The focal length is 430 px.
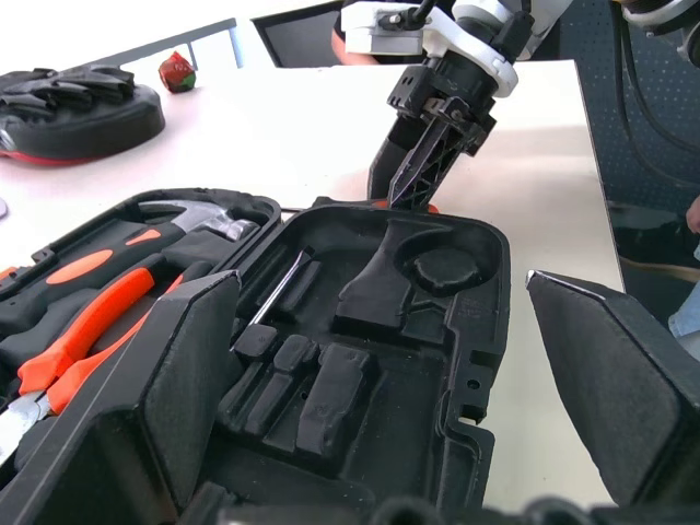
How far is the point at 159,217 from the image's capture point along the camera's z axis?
33.1 centimetres

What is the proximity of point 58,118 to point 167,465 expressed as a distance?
0.55 metres

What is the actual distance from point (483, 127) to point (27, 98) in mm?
496

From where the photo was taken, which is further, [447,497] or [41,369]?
[41,369]

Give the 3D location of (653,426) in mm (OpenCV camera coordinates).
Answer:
(44, 23, 62)

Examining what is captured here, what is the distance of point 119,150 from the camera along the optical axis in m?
0.52

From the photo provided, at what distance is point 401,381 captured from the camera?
0.19 metres

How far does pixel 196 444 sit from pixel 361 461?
10.2cm

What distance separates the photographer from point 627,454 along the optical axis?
2.65 inches

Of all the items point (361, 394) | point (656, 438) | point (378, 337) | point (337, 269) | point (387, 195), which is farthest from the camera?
point (387, 195)

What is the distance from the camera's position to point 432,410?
17.2 cm

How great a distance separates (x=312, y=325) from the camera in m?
0.22

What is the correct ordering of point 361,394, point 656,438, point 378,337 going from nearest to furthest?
point 656,438
point 361,394
point 378,337

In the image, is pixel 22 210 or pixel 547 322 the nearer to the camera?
pixel 547 322

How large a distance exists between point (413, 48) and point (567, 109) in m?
0.30

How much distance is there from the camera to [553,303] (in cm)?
9.1

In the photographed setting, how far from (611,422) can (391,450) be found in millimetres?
105

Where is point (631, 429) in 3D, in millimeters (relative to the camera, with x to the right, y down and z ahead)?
(44, 25, 66)

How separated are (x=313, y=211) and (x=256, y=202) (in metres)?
0.05

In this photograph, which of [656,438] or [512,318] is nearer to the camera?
[656,438]

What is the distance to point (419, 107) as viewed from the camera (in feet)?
0.89

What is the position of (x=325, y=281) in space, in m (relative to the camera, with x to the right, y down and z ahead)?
(-0.013, 0.009, 0.249)

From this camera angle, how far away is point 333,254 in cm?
27.0
